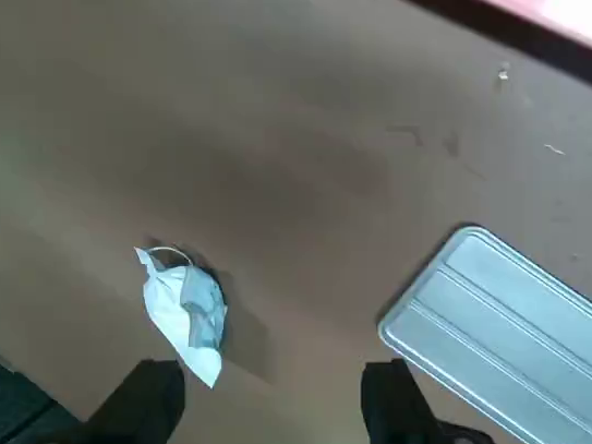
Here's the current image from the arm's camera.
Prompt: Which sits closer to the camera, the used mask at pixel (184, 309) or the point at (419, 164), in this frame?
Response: The point at (419, 164).

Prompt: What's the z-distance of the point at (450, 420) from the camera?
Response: 16.5 in.

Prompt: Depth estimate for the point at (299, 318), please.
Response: 17.8 in.

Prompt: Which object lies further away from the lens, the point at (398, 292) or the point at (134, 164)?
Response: The point at (134, 164).

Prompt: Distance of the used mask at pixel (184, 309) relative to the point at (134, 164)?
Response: 6.9 in.

